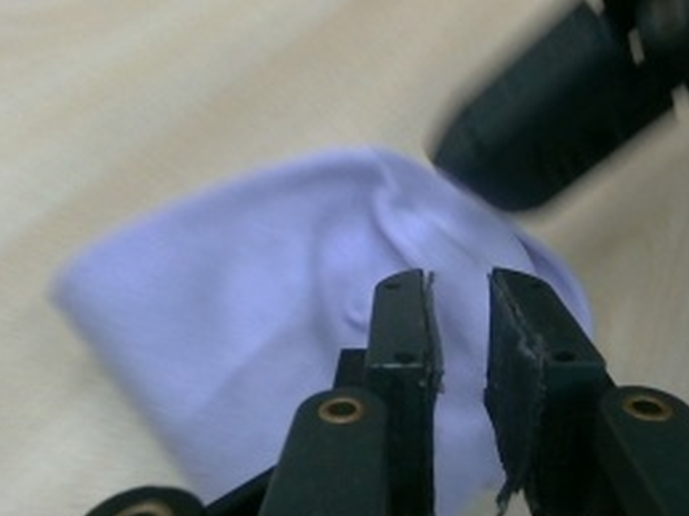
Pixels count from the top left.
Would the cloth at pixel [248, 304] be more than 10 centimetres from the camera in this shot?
Yes.

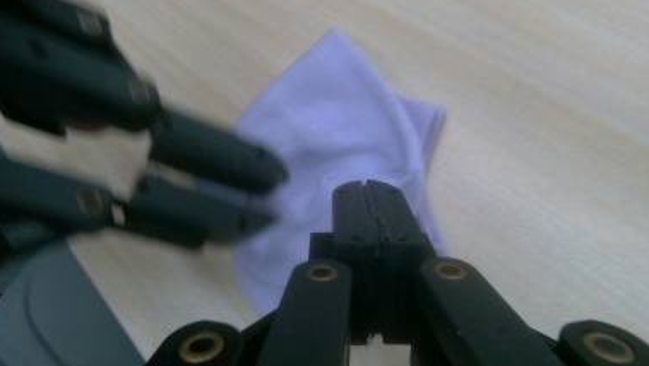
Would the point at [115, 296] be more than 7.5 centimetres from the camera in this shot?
Yes.

